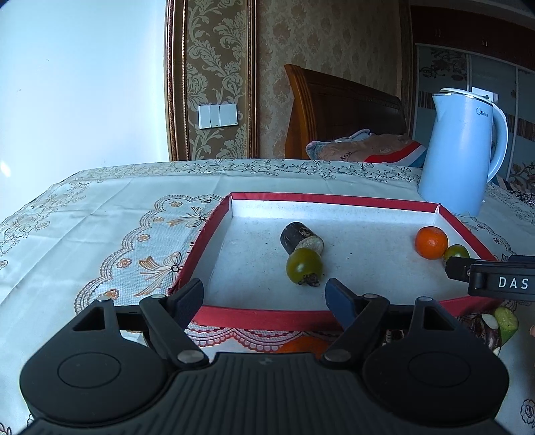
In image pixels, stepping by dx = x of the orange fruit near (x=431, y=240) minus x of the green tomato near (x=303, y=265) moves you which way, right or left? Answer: right
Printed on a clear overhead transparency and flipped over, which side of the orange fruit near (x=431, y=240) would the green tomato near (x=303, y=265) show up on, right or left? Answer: right
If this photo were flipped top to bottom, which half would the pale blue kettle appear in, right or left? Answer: right
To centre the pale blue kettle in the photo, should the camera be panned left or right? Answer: right
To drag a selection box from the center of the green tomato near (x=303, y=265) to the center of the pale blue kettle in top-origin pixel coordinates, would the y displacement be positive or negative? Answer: negative
